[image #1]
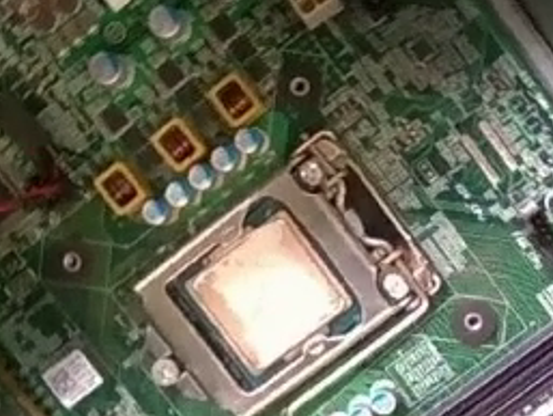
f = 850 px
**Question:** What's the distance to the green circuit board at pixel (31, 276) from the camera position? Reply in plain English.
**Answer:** The camera is 0.234 metres from the green circuit board at pixel (31, 276).

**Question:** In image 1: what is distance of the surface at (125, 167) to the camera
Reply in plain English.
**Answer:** That's 0.223 metres.

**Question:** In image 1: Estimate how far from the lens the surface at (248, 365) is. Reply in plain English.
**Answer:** 0.221 metres.

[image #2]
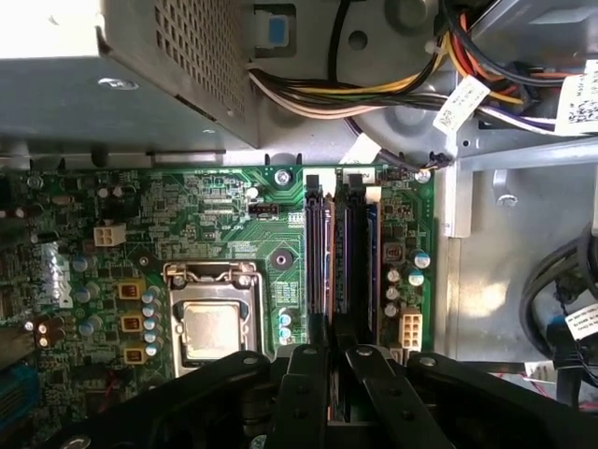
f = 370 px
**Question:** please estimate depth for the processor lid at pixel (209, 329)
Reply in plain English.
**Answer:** 0.199 metres from the camera.

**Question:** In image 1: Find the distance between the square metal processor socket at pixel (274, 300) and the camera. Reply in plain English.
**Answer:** Maybe 0.219 metres.

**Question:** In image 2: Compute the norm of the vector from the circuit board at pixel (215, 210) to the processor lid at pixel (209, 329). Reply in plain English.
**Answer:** It's about 0.065 metres.

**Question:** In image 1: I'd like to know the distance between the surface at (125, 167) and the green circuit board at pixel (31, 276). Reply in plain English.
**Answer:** roughly 0.041 metres

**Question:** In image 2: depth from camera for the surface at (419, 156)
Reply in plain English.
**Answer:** About 0.198 metres.

